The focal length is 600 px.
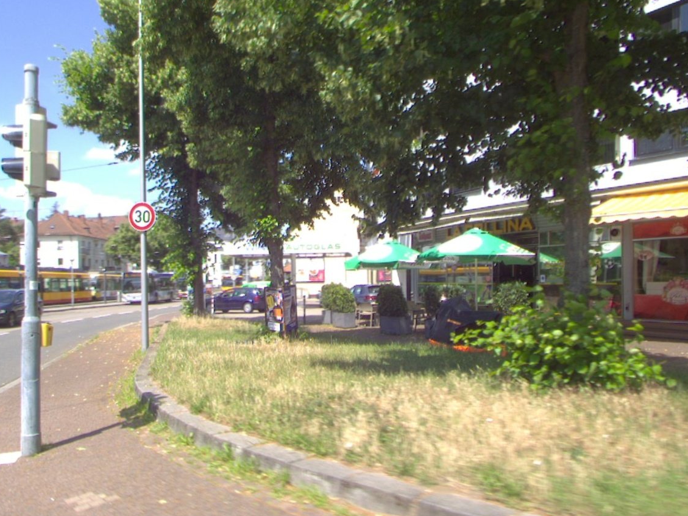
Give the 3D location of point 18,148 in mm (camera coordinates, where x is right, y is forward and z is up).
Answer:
(-2958, 5182, 961)

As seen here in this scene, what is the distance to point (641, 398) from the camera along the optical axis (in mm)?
6034

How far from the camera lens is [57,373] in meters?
9.46

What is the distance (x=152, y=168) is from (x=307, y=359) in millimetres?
14594

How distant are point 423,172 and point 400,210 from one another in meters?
0.64

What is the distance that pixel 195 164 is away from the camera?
693 inches

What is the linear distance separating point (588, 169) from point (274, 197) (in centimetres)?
674

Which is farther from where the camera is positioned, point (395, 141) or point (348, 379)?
point (348, 379)

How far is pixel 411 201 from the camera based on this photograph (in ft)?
27.4

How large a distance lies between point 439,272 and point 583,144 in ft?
58.5

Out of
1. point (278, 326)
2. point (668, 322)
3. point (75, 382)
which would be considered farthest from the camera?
point (668, 322)

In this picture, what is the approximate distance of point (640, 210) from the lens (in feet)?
47.9

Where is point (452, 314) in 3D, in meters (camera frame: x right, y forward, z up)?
(2.02, 11.64, -1.04)

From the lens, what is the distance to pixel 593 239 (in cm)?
705

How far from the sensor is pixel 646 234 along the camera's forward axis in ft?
55.8

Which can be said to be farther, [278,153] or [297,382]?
[278,153]

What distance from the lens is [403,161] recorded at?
27.0ft

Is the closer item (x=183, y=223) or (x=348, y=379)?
(x=348, y=379)

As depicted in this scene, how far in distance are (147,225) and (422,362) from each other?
21.7ft

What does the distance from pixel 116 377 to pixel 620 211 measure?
40.0 ft

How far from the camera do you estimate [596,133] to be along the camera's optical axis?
7737 millimetres

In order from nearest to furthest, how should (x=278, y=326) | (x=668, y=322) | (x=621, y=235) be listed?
(x=278, y=326) → (x=668, y=322) → (x=621, y=235)

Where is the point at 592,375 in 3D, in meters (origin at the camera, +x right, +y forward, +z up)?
(2.47, 6.32, -1.15)
